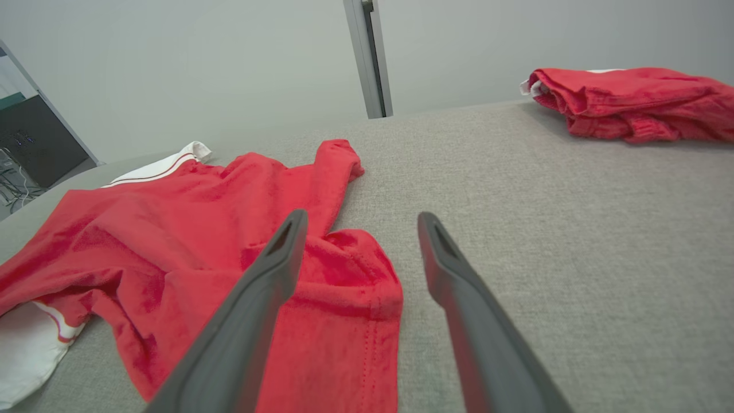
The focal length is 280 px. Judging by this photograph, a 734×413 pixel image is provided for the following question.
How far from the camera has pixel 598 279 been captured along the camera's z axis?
15.2 centimetres

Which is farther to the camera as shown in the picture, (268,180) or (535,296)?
(268,180)

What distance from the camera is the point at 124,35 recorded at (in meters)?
0.675

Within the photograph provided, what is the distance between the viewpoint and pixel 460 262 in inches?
3.27

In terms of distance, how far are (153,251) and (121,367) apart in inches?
2.94

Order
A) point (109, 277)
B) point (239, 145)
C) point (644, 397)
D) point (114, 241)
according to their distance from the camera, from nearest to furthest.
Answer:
point (644, 397) → point (109, 277) → point (114, 241) → point (239, 145)

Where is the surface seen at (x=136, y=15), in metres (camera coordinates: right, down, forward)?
(-0.544, -0.445, 0.640)

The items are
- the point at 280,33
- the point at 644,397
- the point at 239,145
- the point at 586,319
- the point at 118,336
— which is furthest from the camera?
the point at 280,33

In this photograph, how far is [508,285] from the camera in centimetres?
15.9

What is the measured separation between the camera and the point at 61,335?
0.189m

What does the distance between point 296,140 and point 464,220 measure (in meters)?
0.267

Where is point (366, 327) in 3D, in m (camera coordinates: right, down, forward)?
(0.001, 0.066, 0.148)

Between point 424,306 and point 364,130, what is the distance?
10.43 inches

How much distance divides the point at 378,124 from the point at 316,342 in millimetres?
304

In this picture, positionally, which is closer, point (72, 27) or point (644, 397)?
point (644, 397)

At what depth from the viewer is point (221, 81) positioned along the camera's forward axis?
2.332 feet

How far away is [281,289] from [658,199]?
250mm

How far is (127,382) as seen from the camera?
0.162 m

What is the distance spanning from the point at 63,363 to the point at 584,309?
327mm

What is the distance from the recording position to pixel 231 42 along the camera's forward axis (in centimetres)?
64.8

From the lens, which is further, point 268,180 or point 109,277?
point 268,180

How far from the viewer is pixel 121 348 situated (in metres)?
0.167

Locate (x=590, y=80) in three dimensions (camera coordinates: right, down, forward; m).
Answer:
(0.207, -0.113, 0.252)
